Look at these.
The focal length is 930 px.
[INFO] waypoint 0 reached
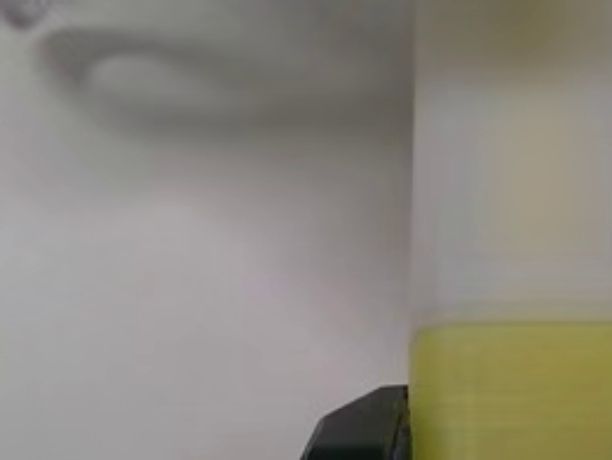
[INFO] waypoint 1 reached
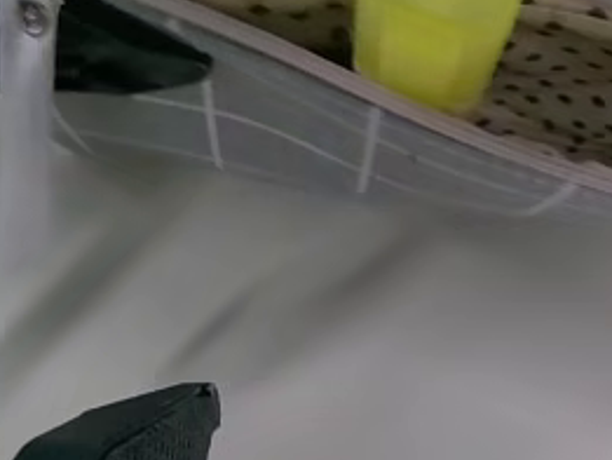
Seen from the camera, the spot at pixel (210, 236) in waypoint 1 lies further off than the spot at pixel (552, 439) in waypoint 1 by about 38 mm.
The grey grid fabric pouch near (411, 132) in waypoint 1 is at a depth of 185 mm.
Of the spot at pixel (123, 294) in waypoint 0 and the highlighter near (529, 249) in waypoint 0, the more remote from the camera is the spot at pixel (123, 294) in waypoint 0.
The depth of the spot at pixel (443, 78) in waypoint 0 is 100 mm.
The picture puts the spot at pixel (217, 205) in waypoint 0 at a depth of 156 mm.
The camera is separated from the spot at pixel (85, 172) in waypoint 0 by 156 mm.
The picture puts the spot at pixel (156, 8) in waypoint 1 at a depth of 176 mm.
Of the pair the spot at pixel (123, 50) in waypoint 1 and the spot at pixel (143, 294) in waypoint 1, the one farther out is the spot at pixel (143, 294) in waypoint 1.
